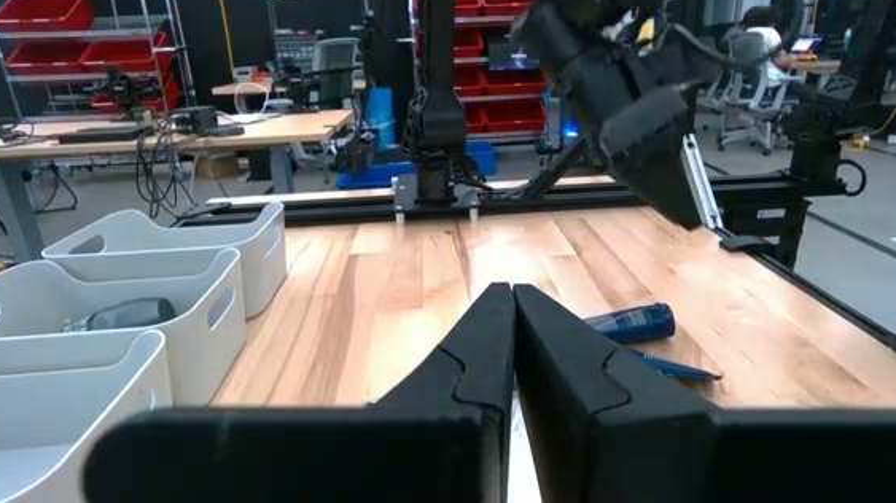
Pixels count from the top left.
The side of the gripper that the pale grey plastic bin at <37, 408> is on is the left.
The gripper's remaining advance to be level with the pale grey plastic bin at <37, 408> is 6.9 inches.
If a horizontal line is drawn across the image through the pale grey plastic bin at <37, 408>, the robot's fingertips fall above it.
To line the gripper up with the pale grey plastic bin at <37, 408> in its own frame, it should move 11.5 inches to the left and 6.8 inches down.
